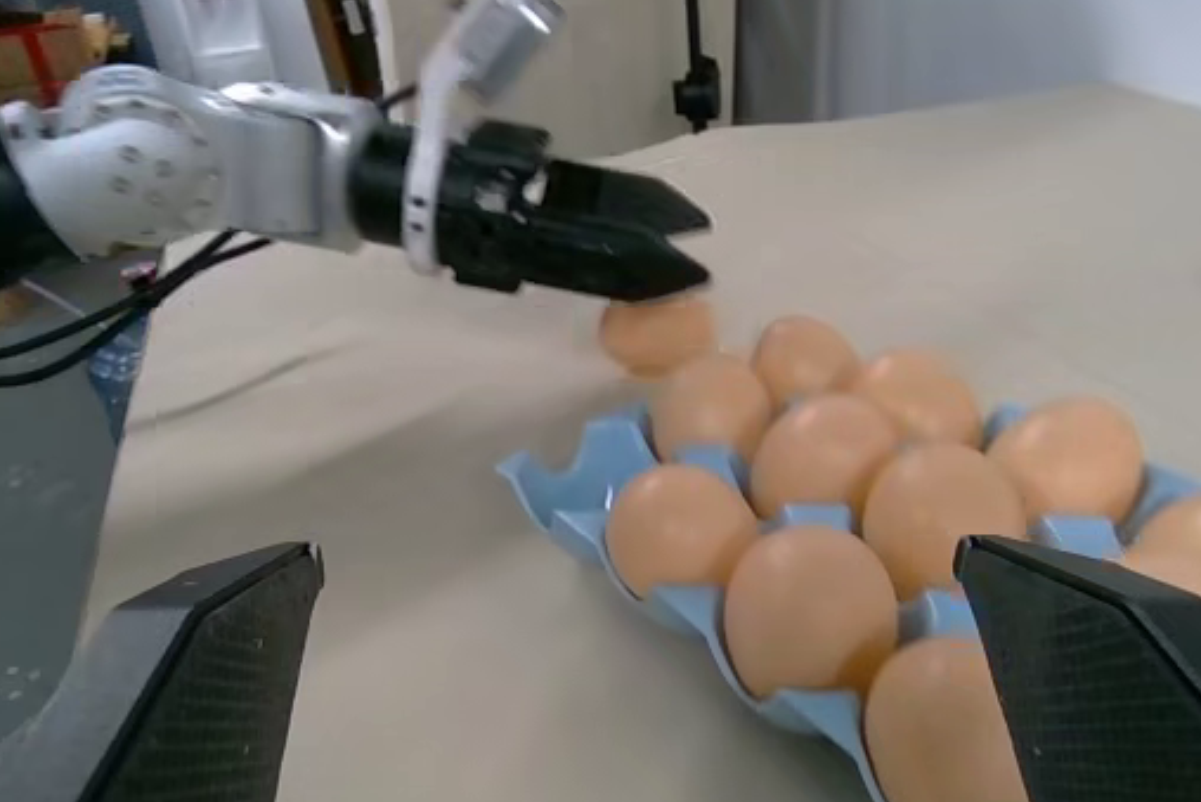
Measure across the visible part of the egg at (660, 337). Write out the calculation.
Real size ≈ 4.7 cm
Edges: (602, 346), (714, 330)
Size in pixels = √((714 − 602)² + (346 − 330)²) = 113 px
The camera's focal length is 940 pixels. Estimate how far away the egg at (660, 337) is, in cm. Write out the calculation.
Distance = focal length × real size ÷ size in pixels = 940 × 4.7 ÷ 113 = 39.1 cm
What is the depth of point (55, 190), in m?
0.33
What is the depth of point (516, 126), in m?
0.36
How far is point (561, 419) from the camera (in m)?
0.39
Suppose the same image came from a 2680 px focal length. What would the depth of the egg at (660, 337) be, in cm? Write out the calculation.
Distance = focal length × real size ÷ size in pixels = 2680 × 4.7 ÷ 113 = 111.5 cm
